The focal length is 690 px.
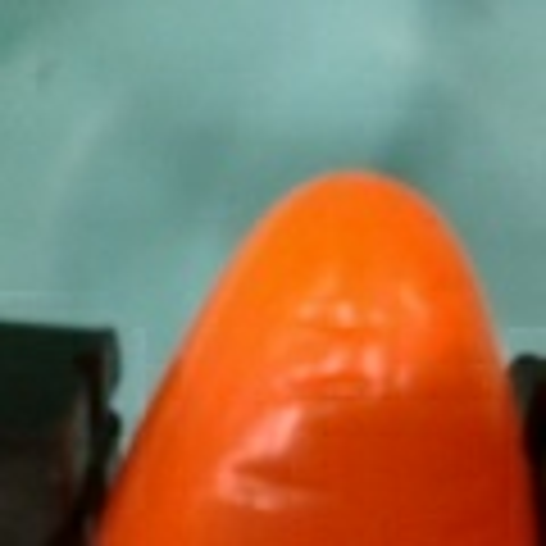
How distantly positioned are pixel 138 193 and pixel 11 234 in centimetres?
2.0

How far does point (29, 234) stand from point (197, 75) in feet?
0.117

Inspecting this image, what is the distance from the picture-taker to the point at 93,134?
0.349 feet

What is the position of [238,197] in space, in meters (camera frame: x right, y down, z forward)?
(-0.009, -0.015, 0.108)

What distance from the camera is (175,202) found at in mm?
108

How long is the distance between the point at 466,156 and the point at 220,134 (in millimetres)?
38

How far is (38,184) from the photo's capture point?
0.107 m

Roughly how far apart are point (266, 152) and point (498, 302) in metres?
0.044

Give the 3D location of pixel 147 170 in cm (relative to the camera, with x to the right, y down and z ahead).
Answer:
(-2.3, -1.9, 10.8)

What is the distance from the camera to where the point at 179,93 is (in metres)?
0.107

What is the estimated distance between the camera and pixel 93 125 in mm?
106

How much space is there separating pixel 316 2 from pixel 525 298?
0.057 m

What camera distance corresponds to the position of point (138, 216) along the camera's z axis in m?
0.108

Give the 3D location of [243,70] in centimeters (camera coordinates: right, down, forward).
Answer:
(-0.8, -3.5, 10.7)

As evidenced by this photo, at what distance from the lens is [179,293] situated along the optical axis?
0.361ft

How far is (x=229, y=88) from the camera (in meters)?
0.107

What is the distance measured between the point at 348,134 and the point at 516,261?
0.034 m

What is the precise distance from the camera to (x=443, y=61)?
107 millimetres
